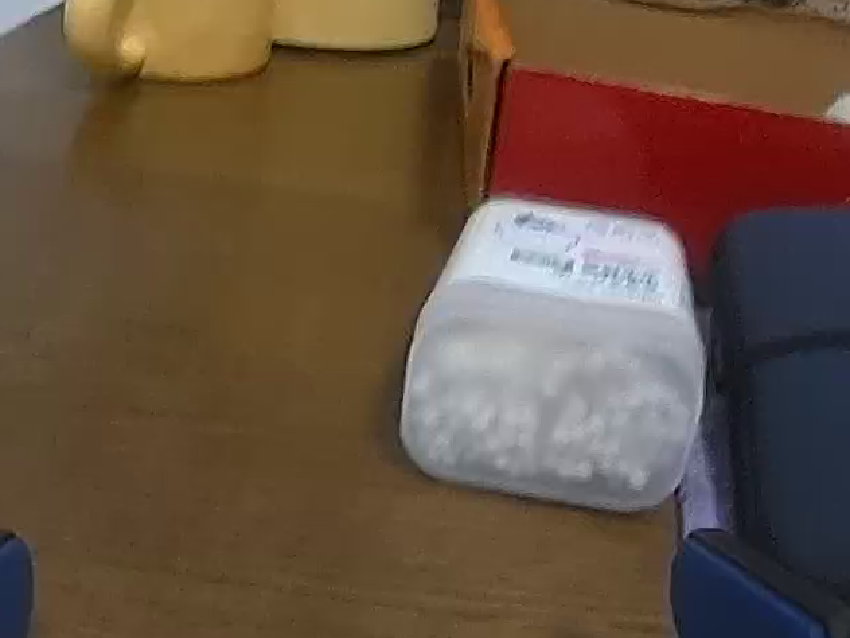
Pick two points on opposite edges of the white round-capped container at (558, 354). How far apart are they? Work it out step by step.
Real span: about 6.5 cm
Opposite edges: (414, 331), (703, 375)
Span in the image = sqrt((703 - 414)^2 + (375 - 331)^2) = 292 px
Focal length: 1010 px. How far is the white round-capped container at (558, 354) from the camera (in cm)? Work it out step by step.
Distance from the camera = focal length * real span / span in the image = 1010 * 6.5 / 292 = 22.5 cm
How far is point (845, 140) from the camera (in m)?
0.286
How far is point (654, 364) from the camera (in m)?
0.214
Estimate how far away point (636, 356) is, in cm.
21.4
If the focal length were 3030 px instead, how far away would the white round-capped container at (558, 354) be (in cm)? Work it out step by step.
Distance from the camera = focal length * real span / span in the image = 3030 * 6.5 / 292 = 67.4 cm
